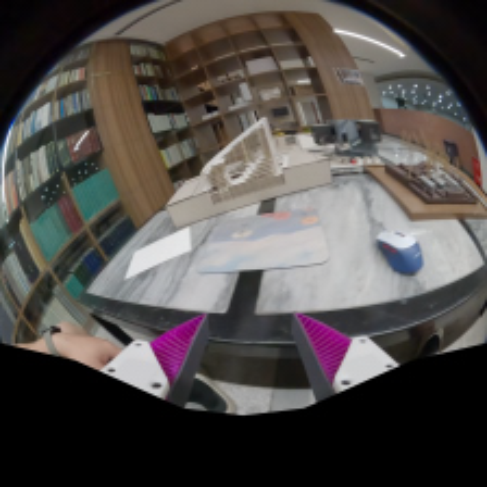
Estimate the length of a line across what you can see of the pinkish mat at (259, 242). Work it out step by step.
Real span ~ 26.5 cm
Edge pixels: (203, 249), (322, 235)
Apparent span = sqrt((322 - 203)**2 + (249 - 235)**2) = 120 px
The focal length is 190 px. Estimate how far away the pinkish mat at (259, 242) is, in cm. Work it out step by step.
Distance from the camera = focal length * real span / apparent span = 190 * 26.5 / 120 = 42.0 cm
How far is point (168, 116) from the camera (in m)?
1.98
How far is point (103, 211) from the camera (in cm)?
115.4
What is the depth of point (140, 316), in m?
0.30
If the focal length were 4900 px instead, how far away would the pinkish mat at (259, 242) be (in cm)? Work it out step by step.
Distance from the camera = focal length * real span / apparent span = 4900 * 26.5 / 120 = 1082.1 cm
